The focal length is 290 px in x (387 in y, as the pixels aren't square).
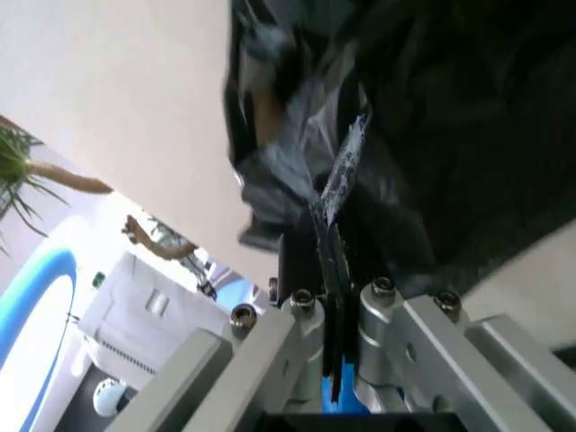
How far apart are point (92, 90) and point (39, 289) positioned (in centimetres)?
461.4

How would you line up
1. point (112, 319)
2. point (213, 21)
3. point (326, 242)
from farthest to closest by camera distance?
point (112, 319), point (213, 21), point (326, 242)

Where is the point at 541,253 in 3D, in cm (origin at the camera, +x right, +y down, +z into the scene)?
(37.8, 3.8, 42.7)

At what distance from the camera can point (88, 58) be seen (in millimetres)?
485

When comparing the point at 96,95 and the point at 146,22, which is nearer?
the point at 146,22

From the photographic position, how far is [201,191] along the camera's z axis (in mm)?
598

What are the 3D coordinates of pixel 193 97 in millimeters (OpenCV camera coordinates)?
(-148, -145, 464)

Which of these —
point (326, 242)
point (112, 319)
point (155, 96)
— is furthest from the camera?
point (112, 319)

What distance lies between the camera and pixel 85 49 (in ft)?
1.559

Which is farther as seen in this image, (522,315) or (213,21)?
(522,315)

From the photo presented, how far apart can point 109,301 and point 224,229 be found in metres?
0.756

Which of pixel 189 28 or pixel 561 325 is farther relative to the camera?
pixel 561 325

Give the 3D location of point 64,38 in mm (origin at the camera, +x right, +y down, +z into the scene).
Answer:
(-366, -223, 476)

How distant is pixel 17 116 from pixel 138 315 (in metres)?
0.676

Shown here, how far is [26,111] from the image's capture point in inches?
24.66

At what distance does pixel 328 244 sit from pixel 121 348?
47.52 inches

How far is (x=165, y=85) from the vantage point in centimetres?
46.6

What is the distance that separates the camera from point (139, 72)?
0.467 m

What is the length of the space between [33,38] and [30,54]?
4.0 cm

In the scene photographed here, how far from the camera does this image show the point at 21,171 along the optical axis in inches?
50.35

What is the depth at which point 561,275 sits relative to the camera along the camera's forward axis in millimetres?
439

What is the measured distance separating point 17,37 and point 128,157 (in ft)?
0.736

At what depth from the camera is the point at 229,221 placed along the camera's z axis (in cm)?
63.1
